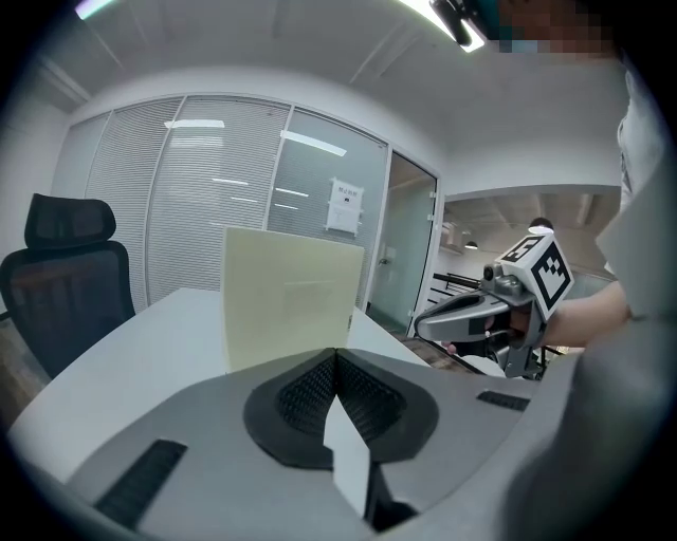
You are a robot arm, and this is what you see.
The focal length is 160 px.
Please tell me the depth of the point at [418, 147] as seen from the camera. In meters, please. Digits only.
1.67
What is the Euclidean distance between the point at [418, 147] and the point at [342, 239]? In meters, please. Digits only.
1.72
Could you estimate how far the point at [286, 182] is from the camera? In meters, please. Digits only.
1.22
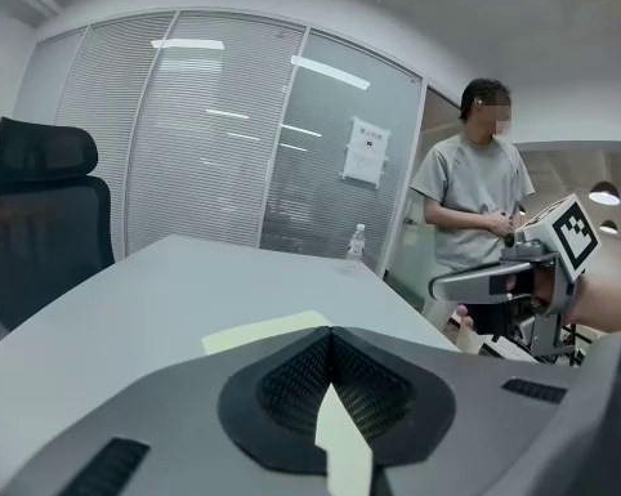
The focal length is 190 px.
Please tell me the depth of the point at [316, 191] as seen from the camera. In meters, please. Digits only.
1.39
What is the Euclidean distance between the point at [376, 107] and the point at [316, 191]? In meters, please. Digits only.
0.85
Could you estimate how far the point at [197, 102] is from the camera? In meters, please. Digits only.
1.07
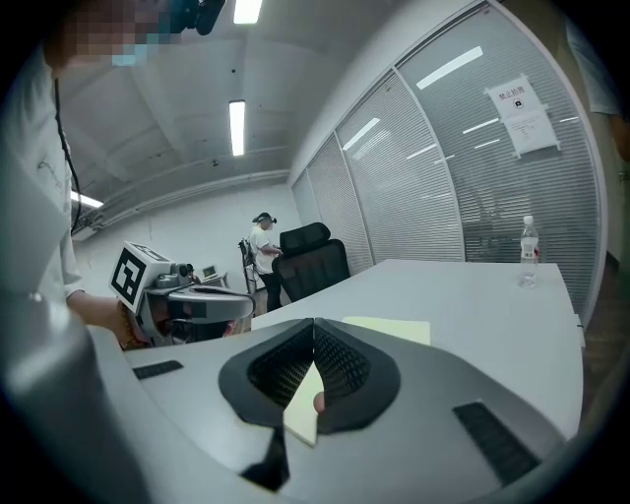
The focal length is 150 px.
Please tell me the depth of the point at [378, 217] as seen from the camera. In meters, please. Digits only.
1.61
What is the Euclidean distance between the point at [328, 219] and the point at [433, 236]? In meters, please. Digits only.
1.74
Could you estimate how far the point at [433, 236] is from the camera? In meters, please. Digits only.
1.10
